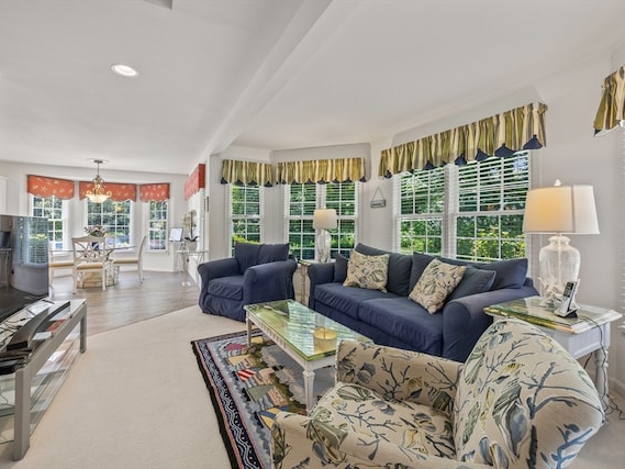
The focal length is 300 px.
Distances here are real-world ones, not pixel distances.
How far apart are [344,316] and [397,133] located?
8.40 feet

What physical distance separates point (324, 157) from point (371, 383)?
3836 mm

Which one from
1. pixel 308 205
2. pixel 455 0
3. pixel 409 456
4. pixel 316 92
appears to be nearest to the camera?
pixel 409 456

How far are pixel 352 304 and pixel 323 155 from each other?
2.67 metres

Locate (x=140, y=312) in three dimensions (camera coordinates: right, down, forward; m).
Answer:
(-2.26, 1.02, 3.86)

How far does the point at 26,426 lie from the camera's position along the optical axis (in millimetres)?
1459

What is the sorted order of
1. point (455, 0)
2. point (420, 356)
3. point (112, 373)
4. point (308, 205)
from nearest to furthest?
point (420, 356)
point (455, 0)
point (112, 373)
point (308, 205)

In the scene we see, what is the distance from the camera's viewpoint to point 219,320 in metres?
3.56

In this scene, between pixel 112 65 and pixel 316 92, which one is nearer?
pixel 112 65

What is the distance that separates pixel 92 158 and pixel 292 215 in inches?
152

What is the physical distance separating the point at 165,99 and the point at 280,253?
2.21 metres

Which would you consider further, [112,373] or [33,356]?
[112,373]

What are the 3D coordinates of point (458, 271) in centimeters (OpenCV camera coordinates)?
(119, 31, 252)

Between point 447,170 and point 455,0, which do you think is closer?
point 455,0

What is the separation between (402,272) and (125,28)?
297cm

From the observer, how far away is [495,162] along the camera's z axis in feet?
10.4

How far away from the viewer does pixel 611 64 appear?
2.25 m

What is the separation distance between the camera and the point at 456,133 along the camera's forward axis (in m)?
3.32

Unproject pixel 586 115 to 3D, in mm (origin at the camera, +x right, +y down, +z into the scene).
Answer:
(2101, -914, 2414)

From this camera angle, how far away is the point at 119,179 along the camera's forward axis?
6.68 m

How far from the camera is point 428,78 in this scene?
265 centimetres

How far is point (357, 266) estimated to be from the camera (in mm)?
3370

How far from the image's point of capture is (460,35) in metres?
2.05
